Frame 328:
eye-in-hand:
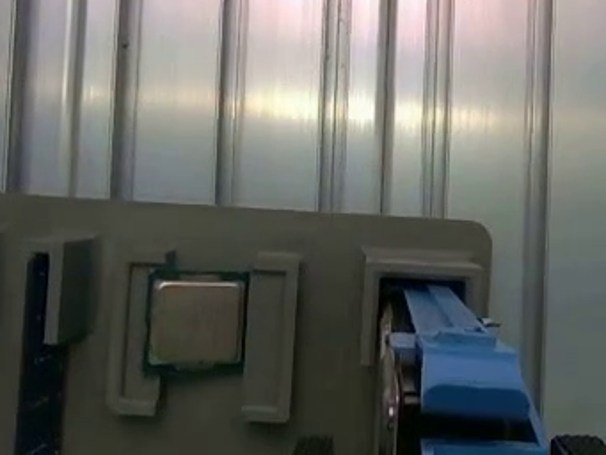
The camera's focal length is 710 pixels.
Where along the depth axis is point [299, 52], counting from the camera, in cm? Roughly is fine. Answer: Approximately 27 centimetres
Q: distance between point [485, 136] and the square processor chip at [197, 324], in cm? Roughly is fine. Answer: Approximately 13 centimetres
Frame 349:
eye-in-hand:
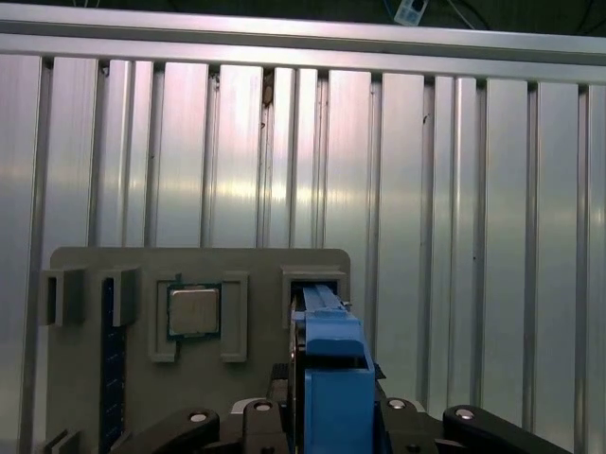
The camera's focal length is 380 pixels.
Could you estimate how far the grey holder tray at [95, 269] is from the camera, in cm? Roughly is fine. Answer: Approximately 25 centimetres
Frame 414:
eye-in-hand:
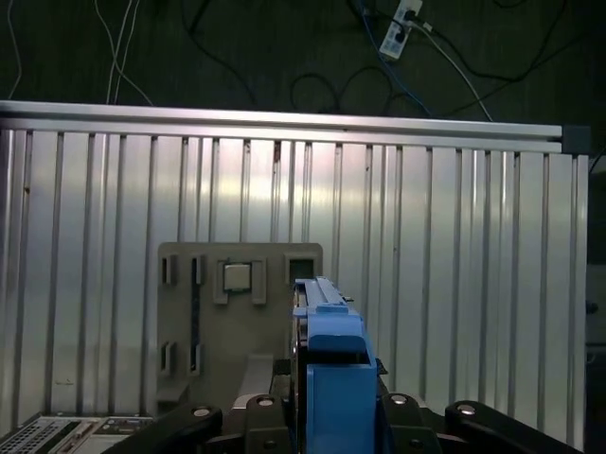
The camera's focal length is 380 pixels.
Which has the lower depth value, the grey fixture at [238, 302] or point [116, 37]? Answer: The grey fixture at [238, 302]
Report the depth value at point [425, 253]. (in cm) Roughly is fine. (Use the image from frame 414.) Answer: Approximately 49 centimetres
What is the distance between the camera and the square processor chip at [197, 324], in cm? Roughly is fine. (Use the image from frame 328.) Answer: Approximately 26 centimetres
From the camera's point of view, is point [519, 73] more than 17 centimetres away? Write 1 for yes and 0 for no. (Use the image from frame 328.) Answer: 1
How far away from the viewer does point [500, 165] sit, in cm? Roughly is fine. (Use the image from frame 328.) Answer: Approximately 27 centimetres
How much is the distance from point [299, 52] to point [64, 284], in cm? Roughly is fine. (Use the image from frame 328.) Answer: Approximately 12 centimetres
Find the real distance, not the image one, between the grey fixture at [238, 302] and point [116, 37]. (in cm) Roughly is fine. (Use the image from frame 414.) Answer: Approximately 130 centimetres
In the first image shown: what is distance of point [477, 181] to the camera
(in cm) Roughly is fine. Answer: Approximately 27 centimetres
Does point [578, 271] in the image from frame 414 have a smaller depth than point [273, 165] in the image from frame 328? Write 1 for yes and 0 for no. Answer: 0
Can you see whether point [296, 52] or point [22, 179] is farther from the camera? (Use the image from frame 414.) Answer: Point [296, 52]
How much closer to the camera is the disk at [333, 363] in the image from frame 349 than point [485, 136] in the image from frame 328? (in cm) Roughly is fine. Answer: 15 centimetres
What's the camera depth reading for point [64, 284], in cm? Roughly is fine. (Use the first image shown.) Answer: Approximately 26 centimetres
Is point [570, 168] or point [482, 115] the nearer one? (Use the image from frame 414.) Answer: Point [570, 168]
